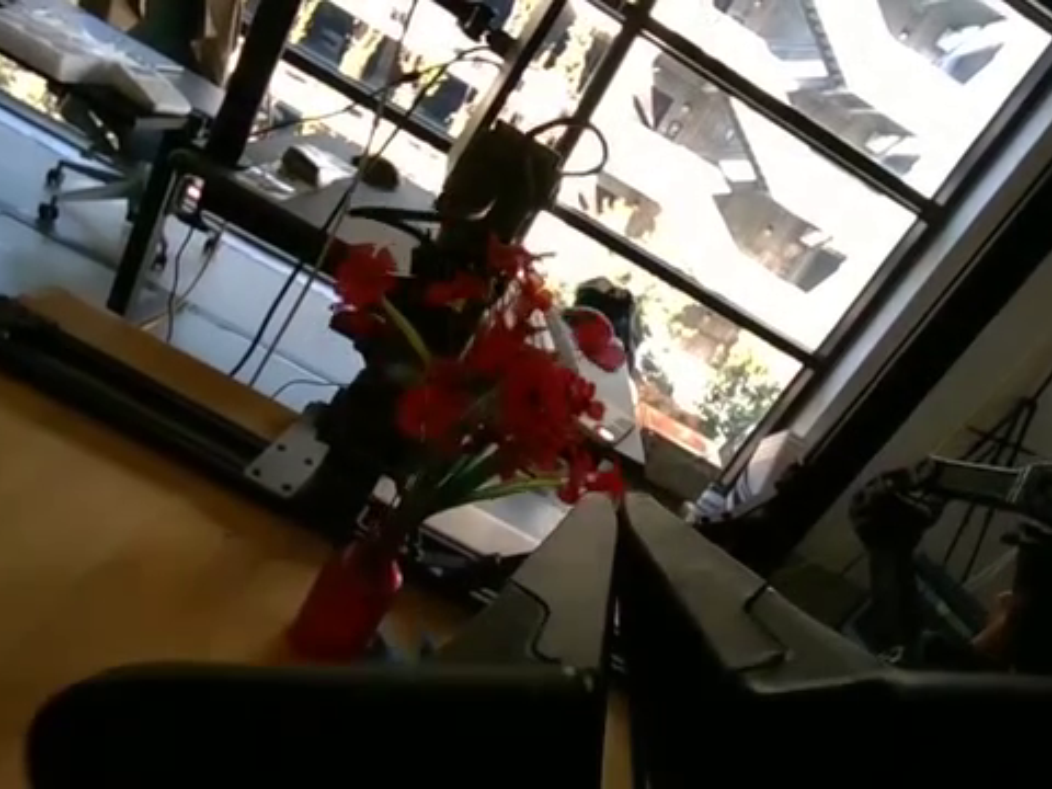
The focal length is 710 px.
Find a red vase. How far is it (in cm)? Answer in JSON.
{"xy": [358, 581], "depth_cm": 53.2}
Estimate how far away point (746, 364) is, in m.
3.783
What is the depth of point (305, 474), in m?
0.704
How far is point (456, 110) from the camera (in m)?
3.172
